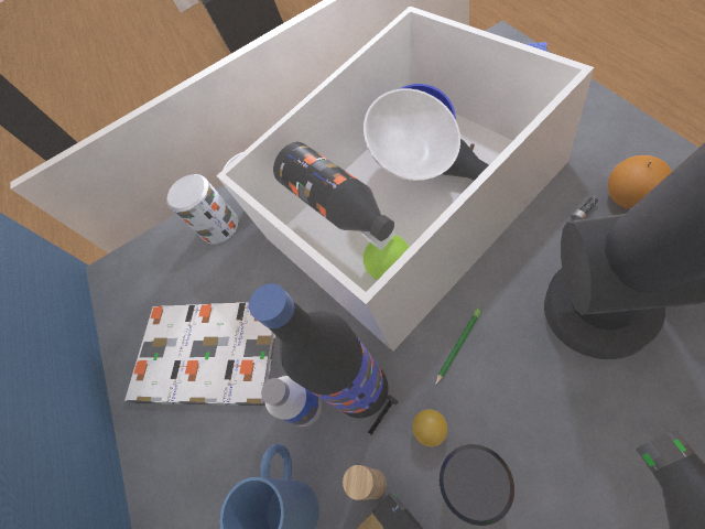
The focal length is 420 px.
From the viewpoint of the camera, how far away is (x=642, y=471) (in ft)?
1.50

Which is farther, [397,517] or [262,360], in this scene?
[262,360]

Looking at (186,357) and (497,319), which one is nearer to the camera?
(497,319)

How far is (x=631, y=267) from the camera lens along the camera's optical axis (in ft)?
1.16

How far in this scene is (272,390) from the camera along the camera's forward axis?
49.1cm

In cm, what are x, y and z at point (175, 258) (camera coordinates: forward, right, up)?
(76.5, -31.9, 1.1)

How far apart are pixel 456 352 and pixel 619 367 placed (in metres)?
0.19

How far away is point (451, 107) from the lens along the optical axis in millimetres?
620

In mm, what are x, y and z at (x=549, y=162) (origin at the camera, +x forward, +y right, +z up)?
(595, 276, 143)

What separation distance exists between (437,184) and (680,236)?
441 millimetres

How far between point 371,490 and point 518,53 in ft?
1.86

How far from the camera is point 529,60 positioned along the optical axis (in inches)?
22.06

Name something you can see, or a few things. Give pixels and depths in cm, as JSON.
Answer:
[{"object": "can", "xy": [476, 485], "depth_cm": 38.3}, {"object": "bottle", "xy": [291, 401], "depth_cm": 49.9}, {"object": "ball", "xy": [430, 428], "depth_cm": 48.9}]

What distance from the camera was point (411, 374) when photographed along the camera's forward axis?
56.5 cm

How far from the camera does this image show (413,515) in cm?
48.9

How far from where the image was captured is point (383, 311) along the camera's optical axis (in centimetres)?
48.4

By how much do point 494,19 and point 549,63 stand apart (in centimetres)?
166.4
